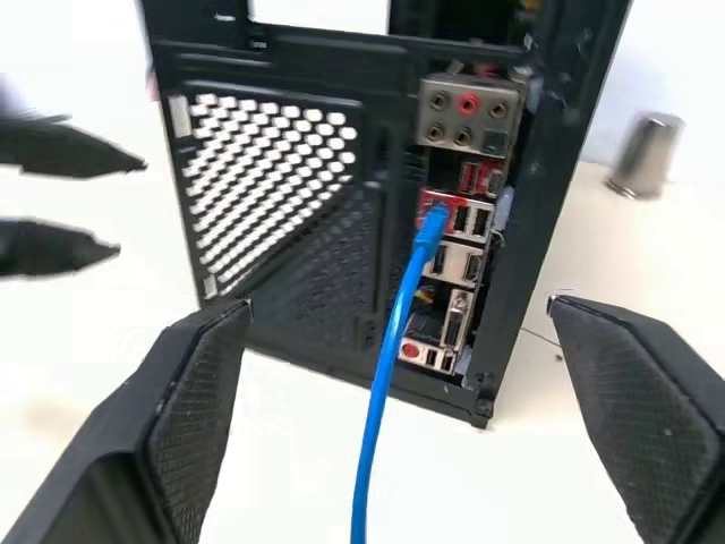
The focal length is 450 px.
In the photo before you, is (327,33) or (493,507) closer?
(327,33)

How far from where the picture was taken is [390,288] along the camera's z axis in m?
0.22

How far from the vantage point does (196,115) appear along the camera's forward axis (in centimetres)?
20.3

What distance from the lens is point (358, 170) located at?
19.1 centimetres

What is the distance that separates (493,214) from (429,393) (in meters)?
0.12

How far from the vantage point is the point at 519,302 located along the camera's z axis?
201mm

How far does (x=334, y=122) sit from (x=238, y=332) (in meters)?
0.12

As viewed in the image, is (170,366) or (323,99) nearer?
(170,366)

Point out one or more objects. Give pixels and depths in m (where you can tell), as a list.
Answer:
- port (461, 220): 0.191 m
- blue ethernet cable (397, 339)

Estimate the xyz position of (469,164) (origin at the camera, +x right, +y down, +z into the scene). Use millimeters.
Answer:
(45, -43, 178)

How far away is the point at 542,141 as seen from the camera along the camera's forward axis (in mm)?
162

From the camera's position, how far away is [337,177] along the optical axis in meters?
0.20

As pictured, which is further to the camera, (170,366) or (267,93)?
(267,93)

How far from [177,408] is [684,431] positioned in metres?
0.07

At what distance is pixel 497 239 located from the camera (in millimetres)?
190

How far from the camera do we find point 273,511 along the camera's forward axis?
0.675ft

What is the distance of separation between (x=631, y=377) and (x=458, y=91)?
0.403ft

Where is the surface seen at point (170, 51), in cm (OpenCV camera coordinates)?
(-8.1, -9.6, 19.1)
